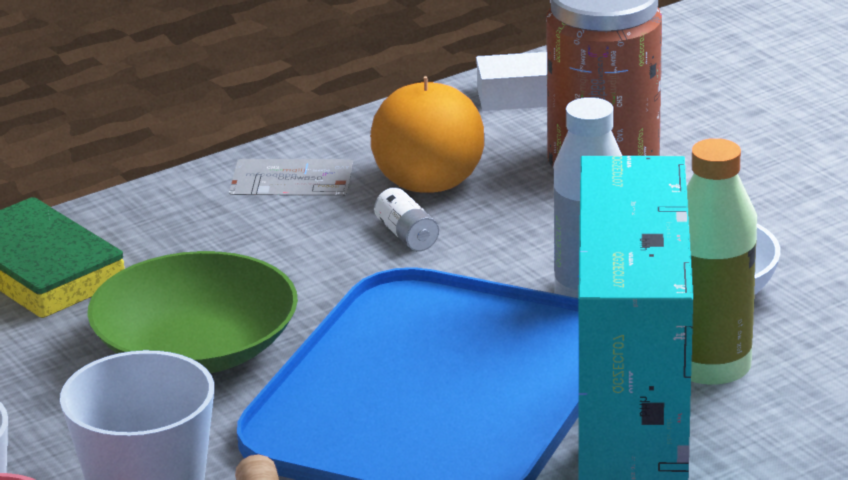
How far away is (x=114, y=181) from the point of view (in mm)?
3645

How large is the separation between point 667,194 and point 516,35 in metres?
2.56

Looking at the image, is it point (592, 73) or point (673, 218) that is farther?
point (592, 73)

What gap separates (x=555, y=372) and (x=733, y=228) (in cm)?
15.5

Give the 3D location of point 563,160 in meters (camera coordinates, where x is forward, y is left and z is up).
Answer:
(1.709, -0.091, 0.052)

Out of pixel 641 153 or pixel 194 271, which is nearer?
pixel 194 271

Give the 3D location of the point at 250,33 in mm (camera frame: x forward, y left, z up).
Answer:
(4047, 267, 318)

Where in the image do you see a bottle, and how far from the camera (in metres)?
(721, 263), 1.623 metres

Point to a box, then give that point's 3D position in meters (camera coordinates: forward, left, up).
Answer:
[634, 319], at (1.382, -0.111, -0.042)

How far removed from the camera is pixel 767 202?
1.87m

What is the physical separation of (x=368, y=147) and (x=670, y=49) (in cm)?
28.2

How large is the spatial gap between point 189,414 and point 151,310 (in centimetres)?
19.6

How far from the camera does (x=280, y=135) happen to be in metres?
1.98

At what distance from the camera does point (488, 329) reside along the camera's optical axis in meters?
1.73

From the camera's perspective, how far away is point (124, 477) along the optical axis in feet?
4.96

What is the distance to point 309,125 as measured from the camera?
1994mm

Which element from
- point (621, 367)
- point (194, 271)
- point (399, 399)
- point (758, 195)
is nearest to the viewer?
point (621, 367)

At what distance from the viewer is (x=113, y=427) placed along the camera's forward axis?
157.4cm

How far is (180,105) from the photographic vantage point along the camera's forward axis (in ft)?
12.60
